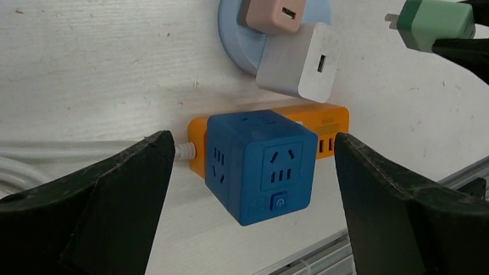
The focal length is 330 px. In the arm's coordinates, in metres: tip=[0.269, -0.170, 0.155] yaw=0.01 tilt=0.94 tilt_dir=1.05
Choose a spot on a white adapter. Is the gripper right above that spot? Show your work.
White adapter: at (300, 61)
Spot straight below the gripper: (158, 106)
Gap right in the picture ≈ 0.073 m
Gap up in the picture ≈ 0.035 m
Picture right, in the arm's axes = (cos(yaw), sin(yaw)) = (cos(0.01), sin(0.01)) = (1.000, 0.010)
Picture up, in the arm's axes = (-sin(yaw), cos(yaw)) = (-0.010, 1.000)
Move = gap right × picture right + gap up × picture up = 0.073 × (1.000, 0.010) + 0.035 × (-0.010, 1.000) = (0.073, 0.036) m
Goal = tip + move = (0.269, -0.170) + (0.073, 0.036) = (0.342, -0.134) m
Length of the move = √(0.073² + 0.036²) = 0.081 m
Lined up (within 0.02 m)? 0.081 ≥ 0.02, so no
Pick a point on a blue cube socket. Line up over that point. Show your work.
Blue cube socket: at (260, 158)
Spot straight below the gripper: (158, 106)
Gap right in the picture ≈ 0.035 m
Gap up in the picture ≈ -0.025 m
Picture right, in the arm's axes = (cos(yaw), sin(yaw)) = (cos(0.01), sin(0.01)) = (1.000, 0.010)
Picture up, in the arm's axes = (-sin(yaw), cos(yaw)) = (-0.010, 1.000)
Move = gap right × picture right + gap up × picture up = 0.035 × (1.000, 0.010) + (-0.025) × (-0.010, 1.000) = (0.035, -0.025) m
Goal = tip + move = (0.269, -0.170) + (0.035, -0.025) = (0.304, -0.195) m
Length of the move = √(0.035² + (-0.025)²) = 0.043 m
Lined up before moving (within 0.02 m)? 0.043 ≥ 0.02, so no
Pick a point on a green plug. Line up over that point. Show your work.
Green plug: at (426, 20)
Spot straight below the gripper: (158, 106)
Gap right in the picture ≈ 0.151 m
Gap up in the picture ≈ 0.064 m
Picture right, in the arm's axes = (cos(yaw), sin(yaw)) = (cos(0.01), sin(0.01)) = (1.000, 0.010)
Picture up, in the arm's axes = (-sin(yaw), cos(yaw)) = (-0.010, 1.000)
Move = gap right × picture right + gap up × picture up = 0.151 × (1.000, 0.010) + 0.064 × (-0.010, 1.000) = (0.150, 0.066) m
Goal = tip + move = (0.269, -0.170) + (0.150, 0.066) = (0.419, -0.104) m
Length of the move = √(0.150² + 0.066²) = 0.164 m
Lined up before moving (within 0.02 m)? 0.164 ≥ 0.02, so no
